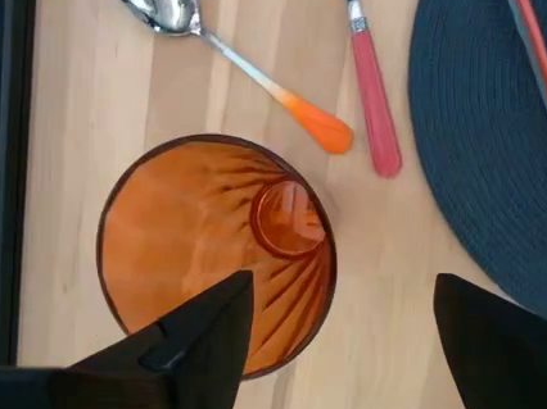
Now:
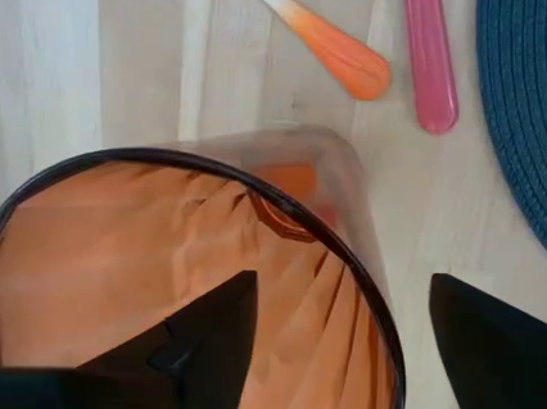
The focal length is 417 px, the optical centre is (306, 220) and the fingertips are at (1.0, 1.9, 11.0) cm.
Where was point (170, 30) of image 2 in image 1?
[198, 108]
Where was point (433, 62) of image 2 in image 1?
[381, 124]
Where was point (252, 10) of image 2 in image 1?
[257, 96]
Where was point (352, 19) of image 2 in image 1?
[325, 101]
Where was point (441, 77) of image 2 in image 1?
[387, 134]
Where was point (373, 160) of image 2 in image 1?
[343, 199]
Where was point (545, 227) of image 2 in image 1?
[474, 248]
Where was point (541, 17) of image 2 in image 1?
[451, 98]
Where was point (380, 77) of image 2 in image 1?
[346, 138]
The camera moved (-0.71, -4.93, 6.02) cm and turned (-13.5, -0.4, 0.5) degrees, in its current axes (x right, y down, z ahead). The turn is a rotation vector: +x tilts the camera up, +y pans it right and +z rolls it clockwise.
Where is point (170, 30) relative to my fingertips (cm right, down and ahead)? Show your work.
Same point in image 1: (198, 108)
Lens distortion: small
With the camera's turn undone = (198, 108) rotated by (13.5, 0.4, -0.5) degrees = (189, -5)
Disparity in y = -5 - 30 = -35 px
Pixels from centre = -5 - 220 = -225 px
Depth = (focal length × move down - pixels from centre × move ahead) / disparity = (417 × (-4.93) - (-225) × 6.02) / (-35) = (-2055.81 - (-1354.5)) / (-35) = -701.31 / (-35) = 20.0 cm
Right of the camera ≈ -6.6 cm
Down from the camera ≈ -9.3 cm
From the fingertips = (right, down, depth) - fingertips = (-6.6, -9.3, 20.0) - (1.0, 1.9, 11.0) = (-7.6, -11.2, 9.0) cm
Would closing now pinch that exact spot? no
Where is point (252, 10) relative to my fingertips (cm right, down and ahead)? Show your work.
Same point in image 1: (257, 96)
Lens distortion: small
With the camera's turn undone = (257, 96) rotated by (13.5, 0.4, -0.5) degrees = (253, -21)
Disparity in y = -21 - 10 = -31 px
Pixels from centre = -21 - 220 = -241 px
Depth = (focal length × move down - pixels from centre × move ahead) / disparity = (417 × (-4.93) - (-241) × 6.02) / (-31) = (-2055.81 - (-1450.82)) / (-31) = -604.99 / (-31) = 19.5 cm
Right of the camera = (x - centre x) × depth / focal length = (252 - 306) × 19.5 / 417 = -2.5 cm
Down from the camera = (y - centre y) × depth / focal length = (10 - 220) × 19.5 / 417 = -9.8 cm
From the fingertips = (right, down, depth) - fingertips = (-2.5, -9.8, 19.5) - (1.0, 1.9, 11.0) = (-3.5, -11.7, 8.5) cm
Would closing now pinch that exact spot? no
